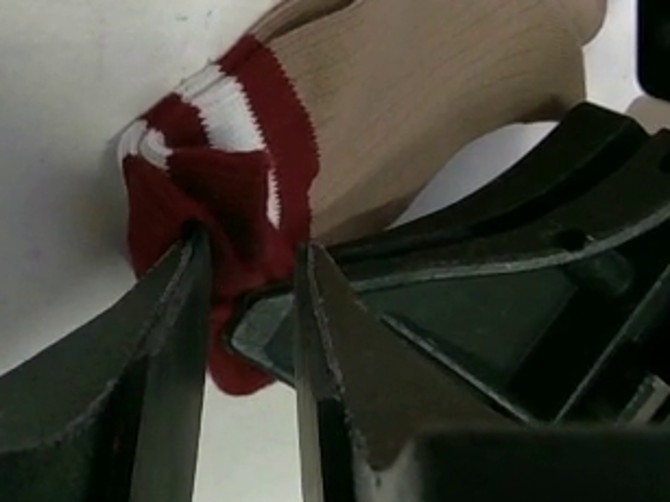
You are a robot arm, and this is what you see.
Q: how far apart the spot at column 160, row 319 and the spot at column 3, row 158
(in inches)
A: 1.7 inches
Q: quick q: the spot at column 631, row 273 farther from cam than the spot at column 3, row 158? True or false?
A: true
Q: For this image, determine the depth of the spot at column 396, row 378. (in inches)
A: 3.6 inches
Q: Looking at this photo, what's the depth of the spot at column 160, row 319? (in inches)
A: 4.5 inches
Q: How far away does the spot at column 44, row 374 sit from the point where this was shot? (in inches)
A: 3.5 inches
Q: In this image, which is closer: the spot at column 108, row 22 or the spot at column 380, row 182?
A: the spot at column 108, row 22
